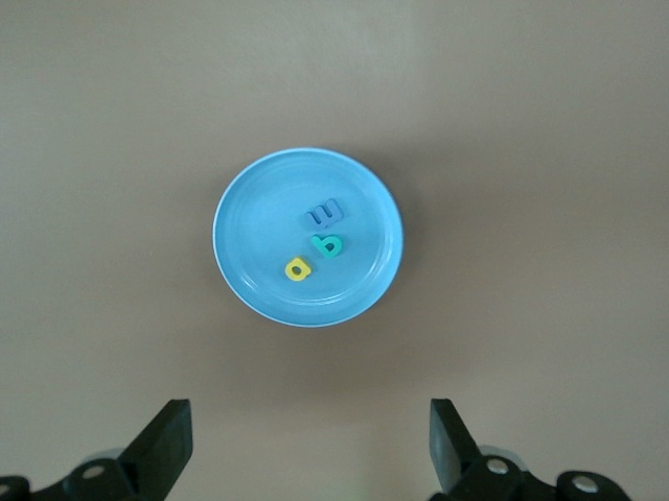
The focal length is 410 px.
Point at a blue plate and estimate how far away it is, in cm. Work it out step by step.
Location: (277, 206)
Opposite edges: (213, 237), (401, 237)
Apparent size = 401 - 213 = 188 px
Actual size ~ 19.6 cm
Depth = focal length * actual size / apparent size = 410 * 19.6 / 188 = 42.7 cm
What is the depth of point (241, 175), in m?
0.394
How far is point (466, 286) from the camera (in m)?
0.469
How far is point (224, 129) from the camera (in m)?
0.404
